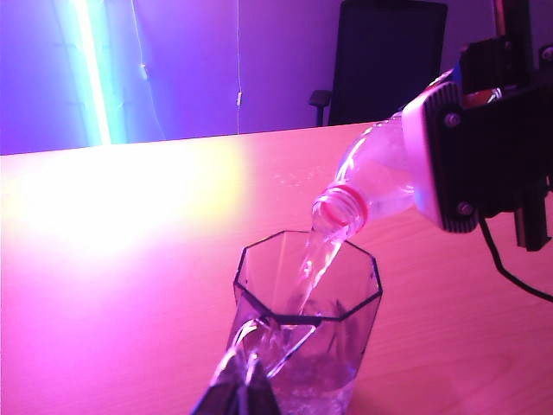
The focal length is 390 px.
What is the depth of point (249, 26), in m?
1.737
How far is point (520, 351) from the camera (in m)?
0.299
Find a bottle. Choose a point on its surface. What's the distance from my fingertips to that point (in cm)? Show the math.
Where the fingertips would meet: at (245, 366), depth ~ 9.5 cm
Bottle: at (371, 189), depth ~ 24.0 cm
Forward = object depth - fingertip depth = 24.0 - 9.5 = 14.5 cm
Right of the fingertips ~ 6.3 cm
Down from the fingertips ~ -4.9 cm
Total distance = sqrt(forward**2 + right**2 + down**2) = sqrt(14.5**2 + 6.3**2 + (-4.9)**2) = 16.6 cm
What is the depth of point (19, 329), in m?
0.307
